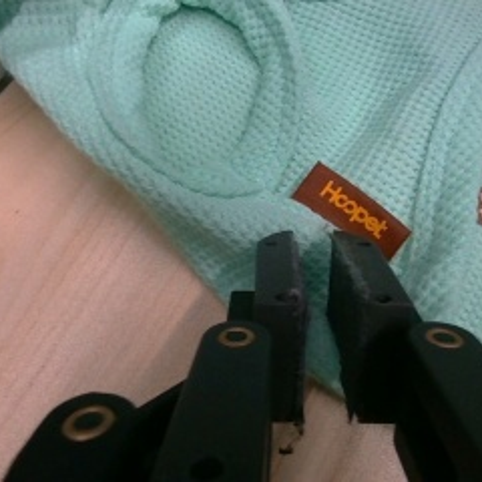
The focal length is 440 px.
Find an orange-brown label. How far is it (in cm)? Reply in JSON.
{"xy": [352, 211], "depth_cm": 9.6}
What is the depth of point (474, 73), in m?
0.116
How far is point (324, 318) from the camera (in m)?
0.095
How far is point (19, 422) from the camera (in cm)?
10.3
